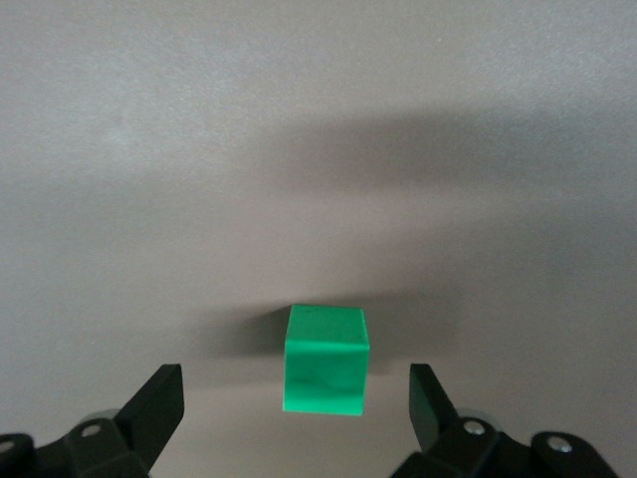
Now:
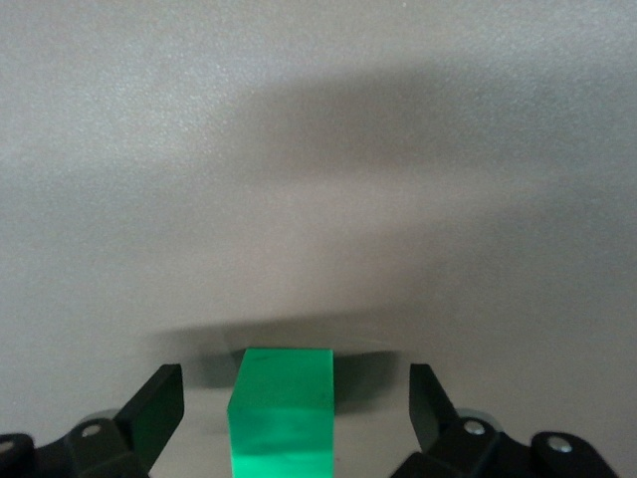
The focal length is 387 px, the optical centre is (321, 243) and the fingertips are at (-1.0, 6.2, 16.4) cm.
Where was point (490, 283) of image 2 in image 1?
[504, 275]
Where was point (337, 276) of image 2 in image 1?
[365, 264]
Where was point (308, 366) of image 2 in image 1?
[344, 319]
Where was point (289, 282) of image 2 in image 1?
[319, 269]
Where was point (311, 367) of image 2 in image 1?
[346, 320]
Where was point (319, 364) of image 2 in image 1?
[354, 318]
